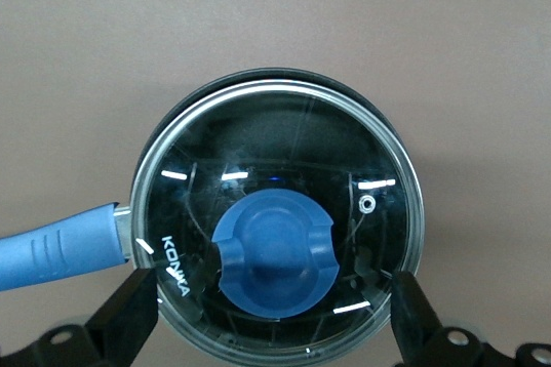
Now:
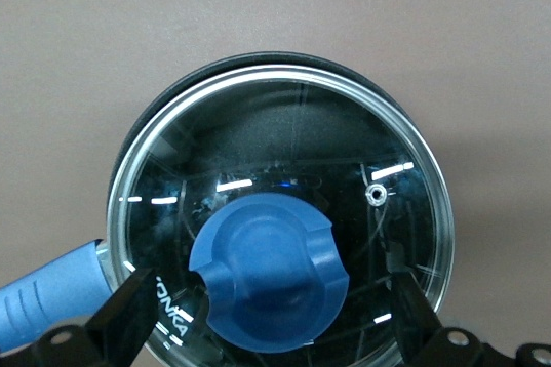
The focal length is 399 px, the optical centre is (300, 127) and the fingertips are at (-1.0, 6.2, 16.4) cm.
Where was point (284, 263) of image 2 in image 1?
[287, 248]
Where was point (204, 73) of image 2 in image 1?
[235, 79]
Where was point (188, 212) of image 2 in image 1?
[195, 191]
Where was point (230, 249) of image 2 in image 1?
[246, 230]
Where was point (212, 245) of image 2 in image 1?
[235, 224]
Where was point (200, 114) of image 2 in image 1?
[220, 110]
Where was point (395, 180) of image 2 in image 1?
[382, 194]
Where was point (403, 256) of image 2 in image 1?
[370, 261]
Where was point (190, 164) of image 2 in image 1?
[202, 150]
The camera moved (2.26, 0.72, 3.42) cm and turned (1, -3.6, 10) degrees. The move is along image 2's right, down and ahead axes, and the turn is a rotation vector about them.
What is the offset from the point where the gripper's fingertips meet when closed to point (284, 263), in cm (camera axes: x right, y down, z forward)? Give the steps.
Match in image 1: (287, 248)
Lens distortion: small
Corrected for the turn = (287, 248) rotated by (-1, 3.6, -10) degrees = (334, 254)
Disparity in x = 334 - 284 = 50 px
Pixels from centre = 334 - 300 = 34 px
Depth = (focal length * move right - pixels from centre * move ahead) / disparity = (399 * 2.26 - 34 * 3.42) / 50 = (901.74 - 116.28) / 50 = 785.46 / 50 = 15.7 cm
Right of the camera = (x - centre x) * depth / focal length = (284 - 300) * 15.7 / 399 = -0.6 cm
Down from the camera = (y - centre y) * depth / focal length = (263 - 127) * 15.7 / 399 = 5.4 cm
From the fingertips = (right, down, depth) - fingertips = (-0.6, 5.4, 15.7) - (-1.0, 6.2, 16.4) = (0.4, -0.8, -0.7) cm
Between the fingers? yes
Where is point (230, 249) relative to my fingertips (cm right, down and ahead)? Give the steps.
Match in image 1: (246, 230)
Lens distortion: small
Corrected for the turn = (246, 230) rotated by (-1, 3.6, -10) degrees = (290, 243)
Disparity in x = 290 - 230 = 60 px
Pixels from centre = 290 - 300 = -10 px
Depth = (focal length * move right - pixels from centre * move ahead) / disparity = (399 * 2.26 - (-10) * 3.42) / 60 = (901.74 - (-34.2)) / 60 = 935.94 / 60 = 15.6 cm
Right of the camera = (x - centre x) * depth / focal length = (230 - 300) * 15.6 / 399 = -2.7 cm
Down from the camera = (y - centre y) * depth / focal length = (249 - 127) * 15.6 / 399 = 4.8 cm
From the fingertips = (right, down, depth) - fingertips = (-2.7, 4.8, 15.6) - (-1.0, 6.2, 16.4) = (-1.7, -1.4, -0.8) cm
Between the fingers? maybe
